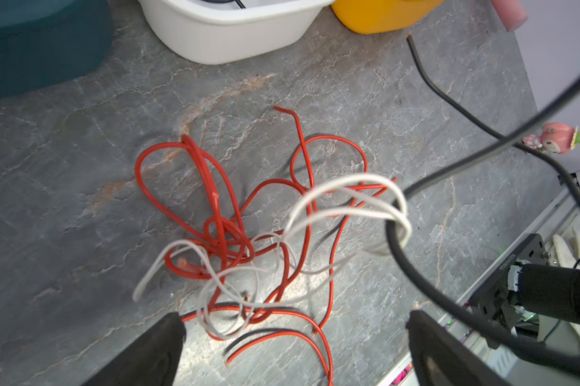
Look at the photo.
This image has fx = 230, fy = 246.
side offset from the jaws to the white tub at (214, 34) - Left 1.8 inches.
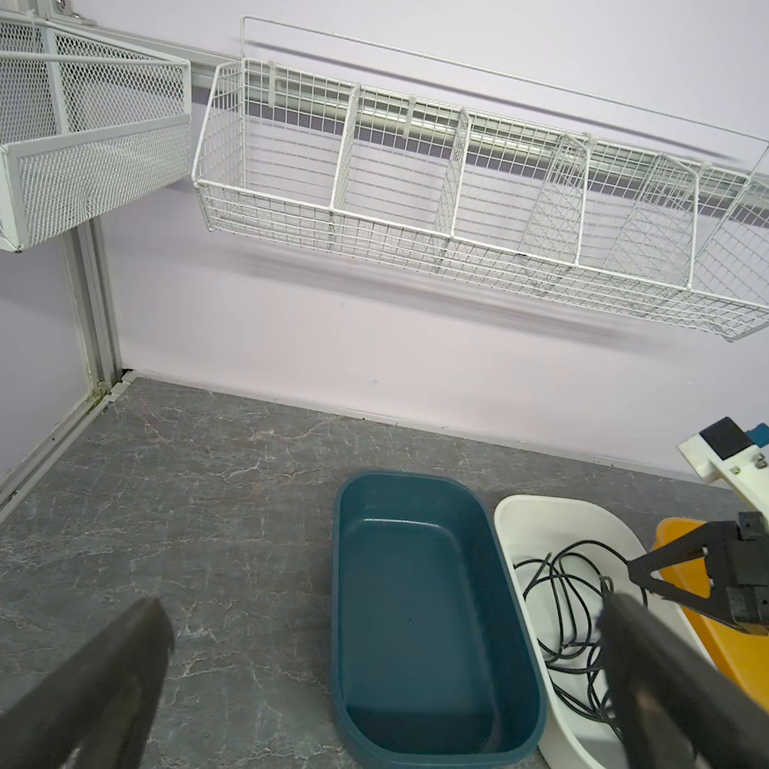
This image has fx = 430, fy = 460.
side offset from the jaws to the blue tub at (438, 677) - Right 2.3 inches.
